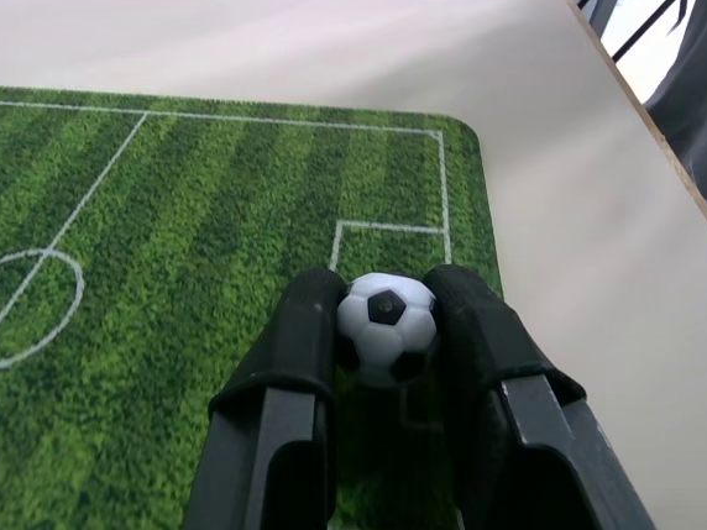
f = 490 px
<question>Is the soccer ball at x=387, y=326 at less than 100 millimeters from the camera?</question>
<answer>Yes</answer>
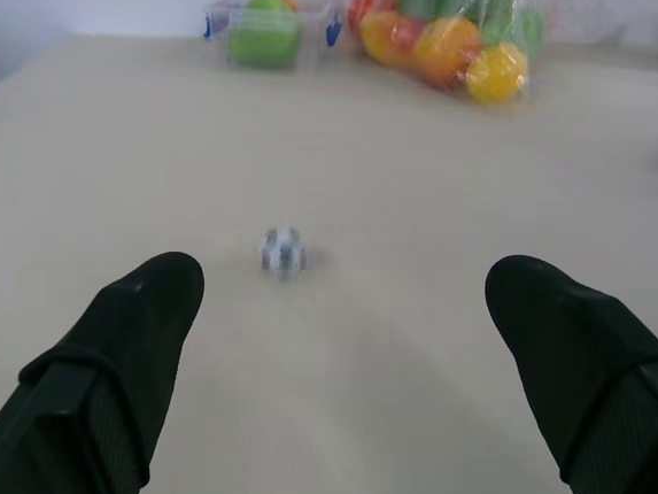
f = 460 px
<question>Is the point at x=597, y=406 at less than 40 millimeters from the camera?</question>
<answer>No</answer>
